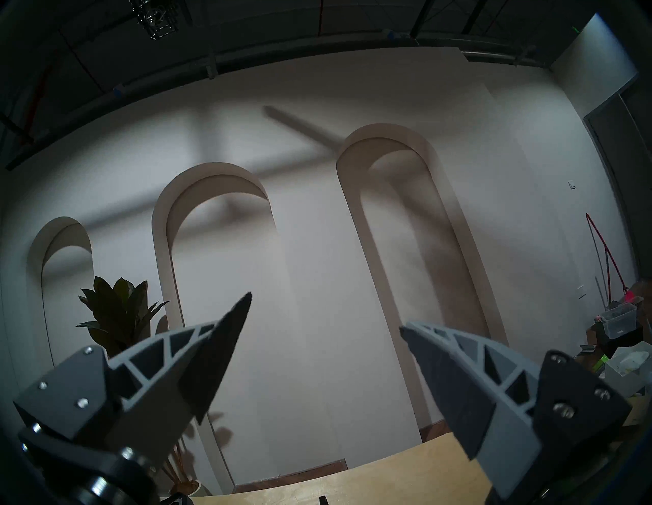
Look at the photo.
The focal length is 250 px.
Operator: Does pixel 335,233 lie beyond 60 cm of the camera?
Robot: yes
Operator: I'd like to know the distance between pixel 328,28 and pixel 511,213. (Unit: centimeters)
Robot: roughly 365.5 cm
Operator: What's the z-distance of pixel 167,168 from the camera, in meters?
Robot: I'd estimate 1.618 m.
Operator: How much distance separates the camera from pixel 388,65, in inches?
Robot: That's 75.7 in.
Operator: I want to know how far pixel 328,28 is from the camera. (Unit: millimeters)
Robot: Looks like 3229 mm.
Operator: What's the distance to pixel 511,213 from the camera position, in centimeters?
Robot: 171.0 cm or so.
